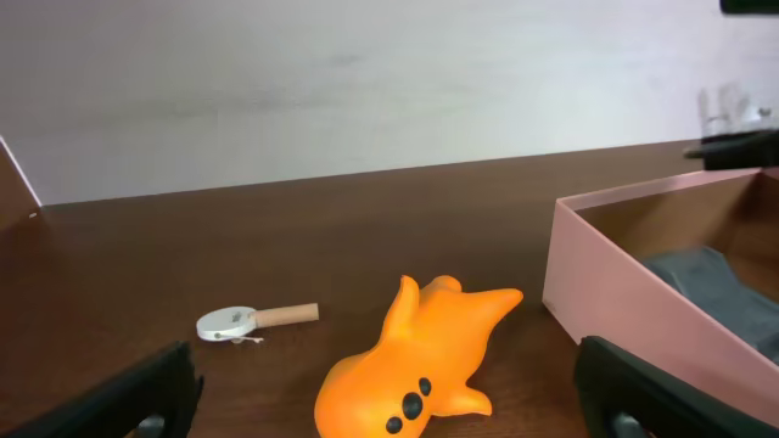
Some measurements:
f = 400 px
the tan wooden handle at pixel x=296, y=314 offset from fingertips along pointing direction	19.9 cm
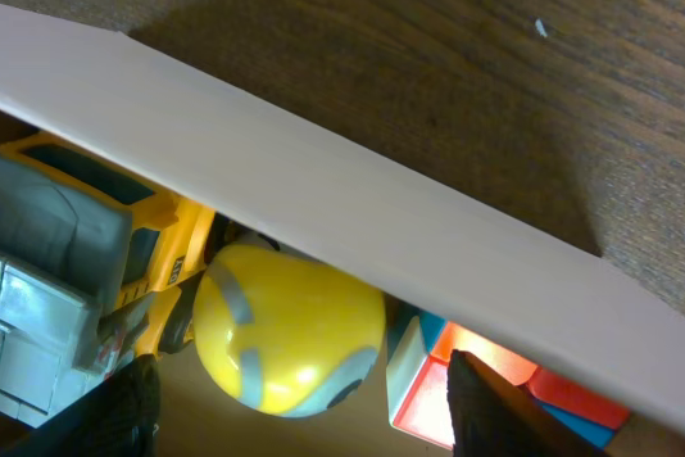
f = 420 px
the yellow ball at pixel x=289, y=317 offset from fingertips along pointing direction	1.3 cm
